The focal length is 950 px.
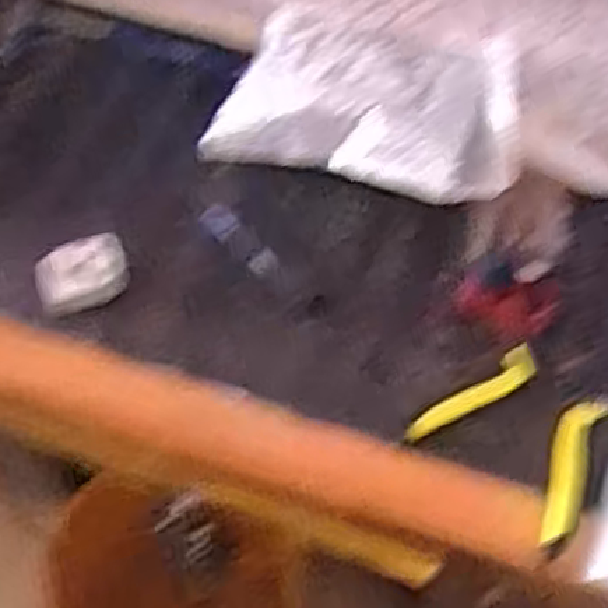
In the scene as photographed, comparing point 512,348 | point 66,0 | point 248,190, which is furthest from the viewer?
point 66,0

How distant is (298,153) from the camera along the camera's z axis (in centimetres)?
70.0

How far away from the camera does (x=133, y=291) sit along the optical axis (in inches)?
25.82

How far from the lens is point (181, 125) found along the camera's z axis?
0.74m

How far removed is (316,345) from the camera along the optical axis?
646 mm

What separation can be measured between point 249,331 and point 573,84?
1.057 ft

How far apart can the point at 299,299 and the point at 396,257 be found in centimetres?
7.3

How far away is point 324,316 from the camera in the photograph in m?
0.65

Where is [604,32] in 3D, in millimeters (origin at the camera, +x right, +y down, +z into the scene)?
(249, -224, 755)

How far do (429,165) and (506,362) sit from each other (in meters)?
0.15

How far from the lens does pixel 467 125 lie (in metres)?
0.67

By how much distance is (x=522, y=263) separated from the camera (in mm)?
646

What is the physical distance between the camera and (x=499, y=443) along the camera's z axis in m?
0.62

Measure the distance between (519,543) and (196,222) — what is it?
30.9 cm

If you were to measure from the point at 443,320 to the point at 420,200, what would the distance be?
0.292 feet

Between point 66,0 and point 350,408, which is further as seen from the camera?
point 66,0

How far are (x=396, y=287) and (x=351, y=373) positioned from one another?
0.07 m

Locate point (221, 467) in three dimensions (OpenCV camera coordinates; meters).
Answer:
(-0.052, 0.104, 0.623)

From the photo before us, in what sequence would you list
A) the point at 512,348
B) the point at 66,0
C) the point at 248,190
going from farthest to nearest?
the point at 66,0, the point at 248,190, the point at 512,348

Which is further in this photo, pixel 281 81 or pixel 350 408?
pixel 281 81

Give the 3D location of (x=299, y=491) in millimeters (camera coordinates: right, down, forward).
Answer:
(-2, 117, 609)

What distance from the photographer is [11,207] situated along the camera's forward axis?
0.71 metres

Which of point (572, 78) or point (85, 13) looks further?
point (85, 13)
